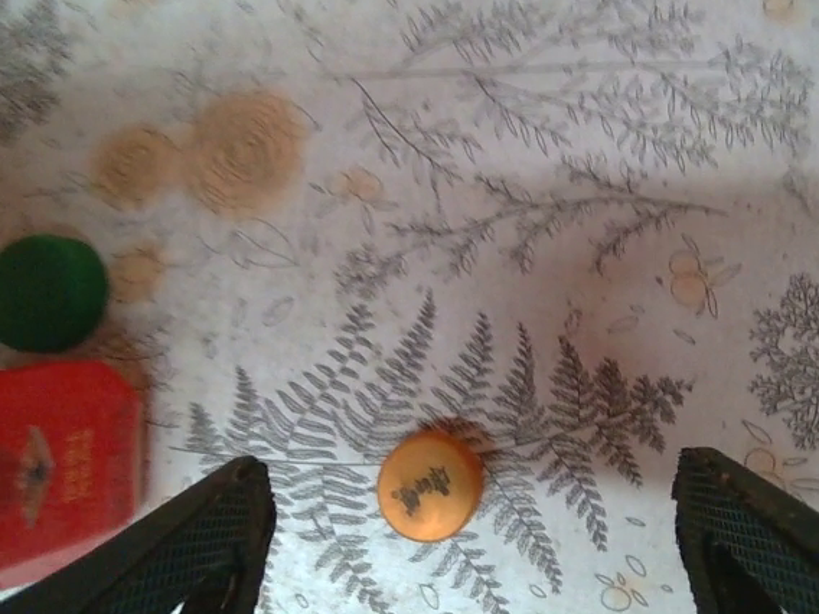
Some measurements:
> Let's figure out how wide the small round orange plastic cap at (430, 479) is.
3.0 cm.
